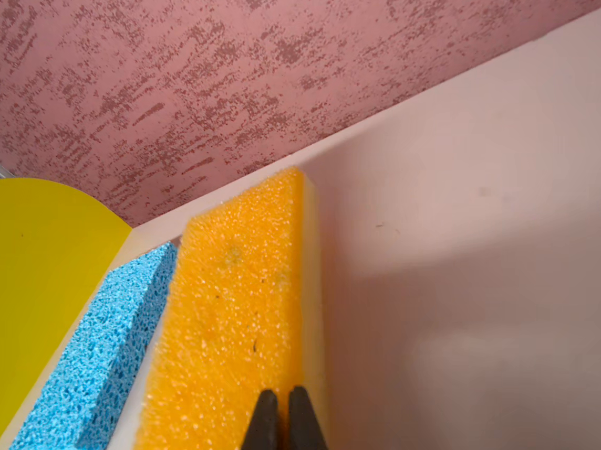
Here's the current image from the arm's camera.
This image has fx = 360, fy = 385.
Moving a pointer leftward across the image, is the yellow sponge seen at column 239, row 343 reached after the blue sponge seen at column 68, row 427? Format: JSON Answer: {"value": "no"}
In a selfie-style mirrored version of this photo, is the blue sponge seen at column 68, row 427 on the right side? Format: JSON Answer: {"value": "yes"}
